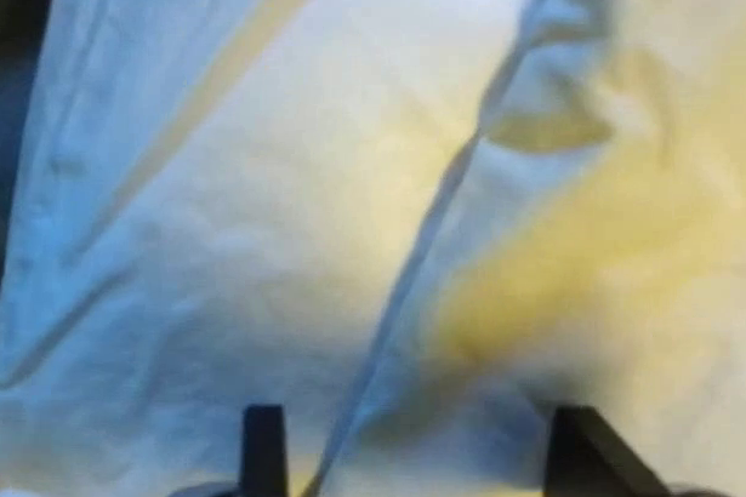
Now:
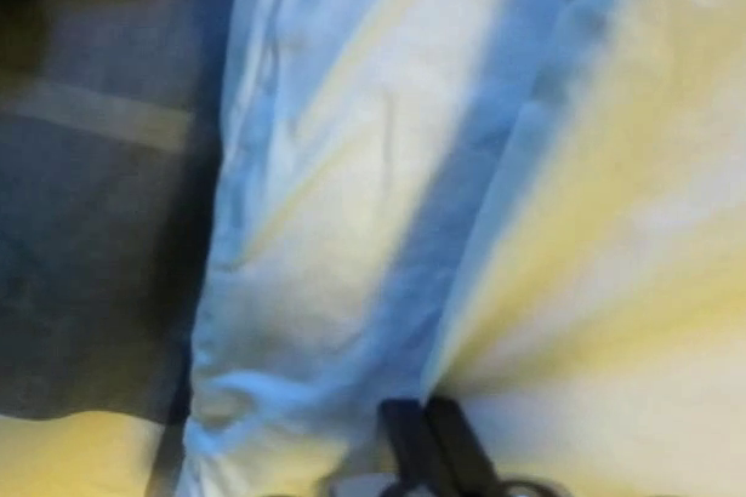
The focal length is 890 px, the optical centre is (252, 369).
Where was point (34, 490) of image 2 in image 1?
out of view
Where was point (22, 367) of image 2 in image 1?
out of view
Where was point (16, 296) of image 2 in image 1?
out of view
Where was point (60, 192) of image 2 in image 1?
out of view
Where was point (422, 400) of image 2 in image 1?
moved
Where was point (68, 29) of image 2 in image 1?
out of view
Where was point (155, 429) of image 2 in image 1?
out of view
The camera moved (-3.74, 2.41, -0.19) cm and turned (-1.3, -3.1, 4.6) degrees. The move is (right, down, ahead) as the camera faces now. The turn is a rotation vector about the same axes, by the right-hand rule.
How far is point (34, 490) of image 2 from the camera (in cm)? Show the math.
Match in image 1: out of view, so can't triangulate
Depth by eye ≈ 24.1 cm
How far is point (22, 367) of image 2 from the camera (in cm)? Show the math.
Match in image 1: out of view, so can't triangulate
Depth by eye ≈ 22.4 cm
